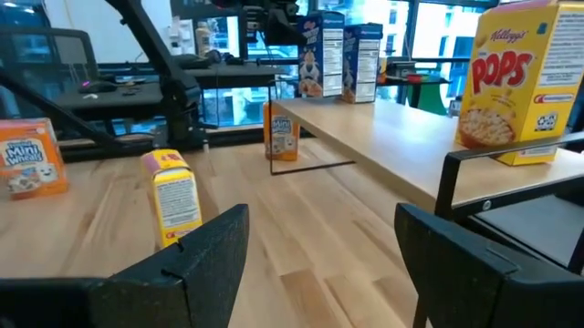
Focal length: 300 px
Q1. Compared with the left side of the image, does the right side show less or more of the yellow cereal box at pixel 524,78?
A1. more

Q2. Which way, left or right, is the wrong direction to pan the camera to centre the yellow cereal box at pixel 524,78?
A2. left

